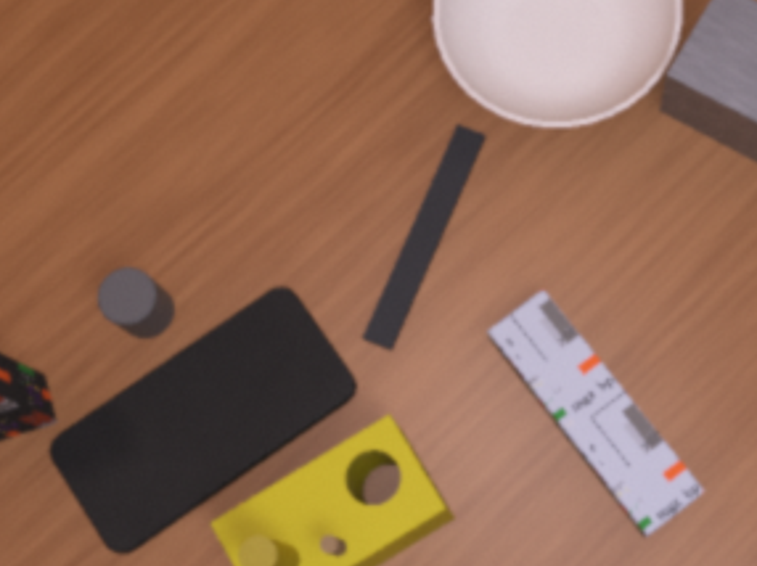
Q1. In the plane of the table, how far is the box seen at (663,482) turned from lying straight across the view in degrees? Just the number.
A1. 54

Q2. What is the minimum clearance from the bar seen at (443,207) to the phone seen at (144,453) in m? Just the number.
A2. 0.016

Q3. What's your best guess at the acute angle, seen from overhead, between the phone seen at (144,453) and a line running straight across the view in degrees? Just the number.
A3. 34

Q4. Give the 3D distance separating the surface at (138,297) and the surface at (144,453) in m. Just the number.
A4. 0.084

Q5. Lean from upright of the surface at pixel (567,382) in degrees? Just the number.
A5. 90

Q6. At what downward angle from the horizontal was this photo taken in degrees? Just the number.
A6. 73

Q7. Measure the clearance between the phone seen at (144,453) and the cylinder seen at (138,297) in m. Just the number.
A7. 0.016

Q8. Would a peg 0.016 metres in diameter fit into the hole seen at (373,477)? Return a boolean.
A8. true

